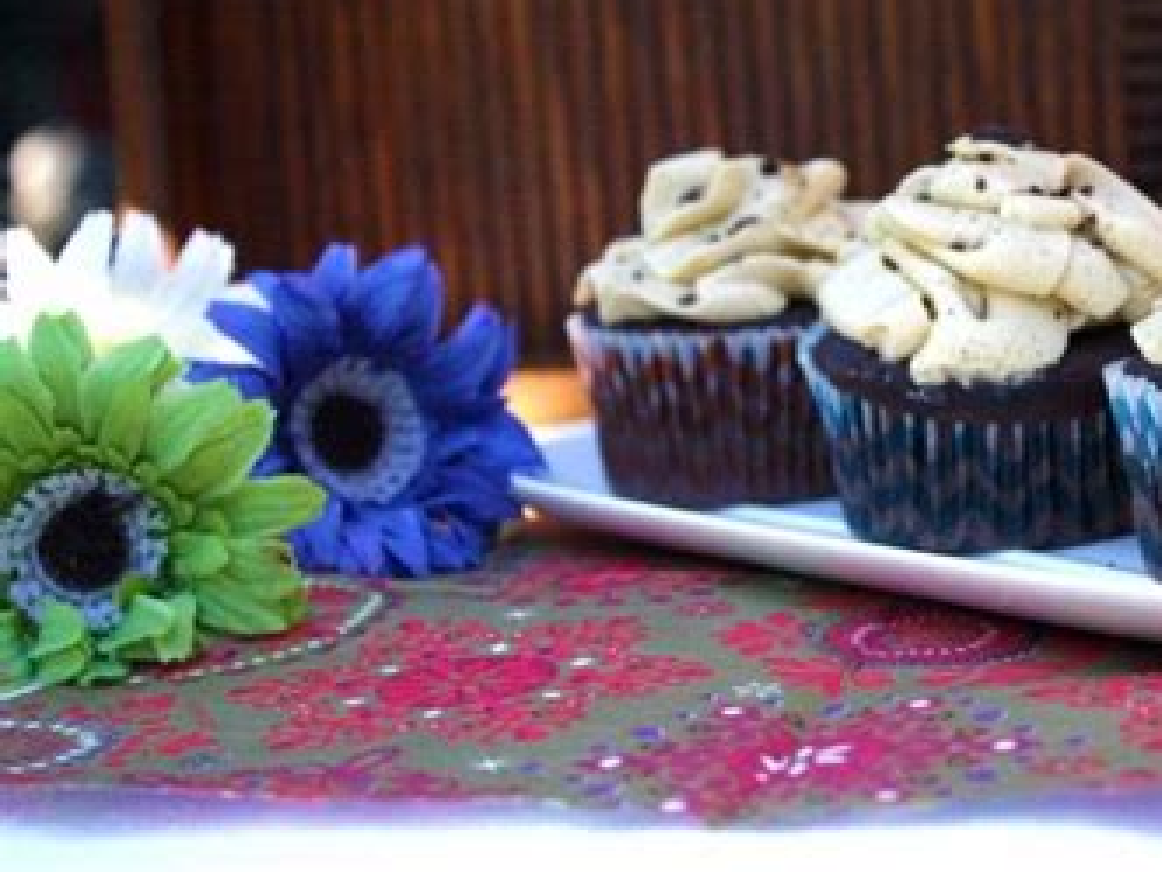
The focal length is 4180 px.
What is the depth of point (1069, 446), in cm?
68.4
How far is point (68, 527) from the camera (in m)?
0.663
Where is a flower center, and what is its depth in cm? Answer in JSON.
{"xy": [358, 432], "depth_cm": 74.3}
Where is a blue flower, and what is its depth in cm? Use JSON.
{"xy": [383, 411], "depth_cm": 74.6}
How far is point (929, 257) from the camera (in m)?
0.698
